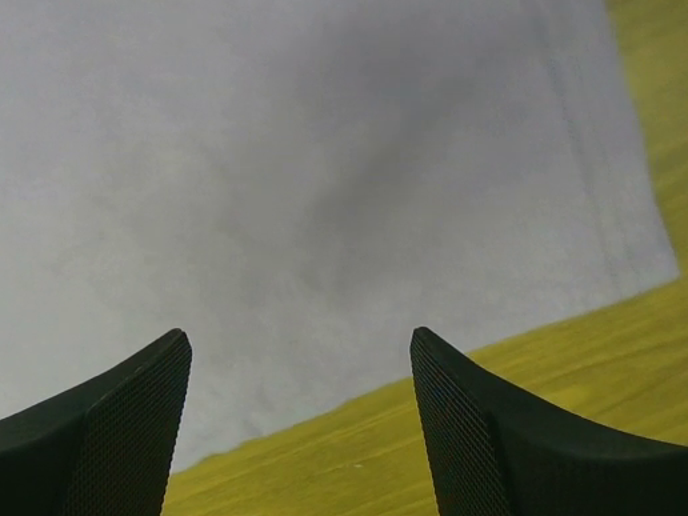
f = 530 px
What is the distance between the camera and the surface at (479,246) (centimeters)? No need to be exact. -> I'd estimate 20 cm.
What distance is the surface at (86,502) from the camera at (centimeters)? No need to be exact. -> Depth: 8 cm.
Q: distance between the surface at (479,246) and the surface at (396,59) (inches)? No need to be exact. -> It comes to 3 in.
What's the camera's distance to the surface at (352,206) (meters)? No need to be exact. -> About 0.20 m.
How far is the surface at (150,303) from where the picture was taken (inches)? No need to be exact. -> Depth: 9 in.
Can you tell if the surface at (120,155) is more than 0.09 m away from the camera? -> yep
